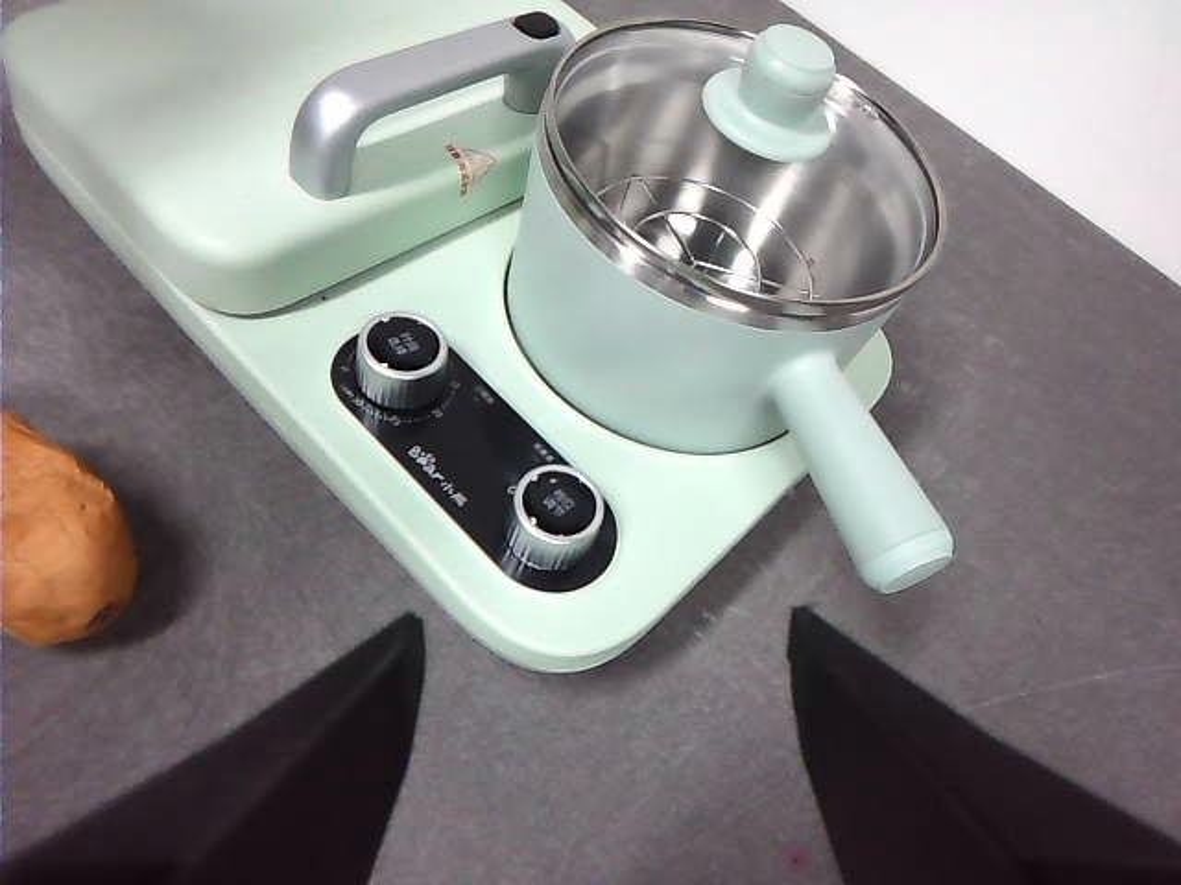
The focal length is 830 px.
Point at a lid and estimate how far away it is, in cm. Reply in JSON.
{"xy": [764, 220], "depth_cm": 36.7}
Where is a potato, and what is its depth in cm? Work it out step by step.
Location: (71, 570)
Opposite edges: (68, 641), (70, 453)
Span in the image = sqrt((70 - 68)**2 + (641 - 453)**2) = 188 px
Physical span ~ 6.4 cm
Depth = focal length * physical span / span in the image = 830 * 6.4 / 188 = 28.3 cm
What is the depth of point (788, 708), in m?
0.353
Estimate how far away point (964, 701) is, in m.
0.376
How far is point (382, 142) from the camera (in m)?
0.340
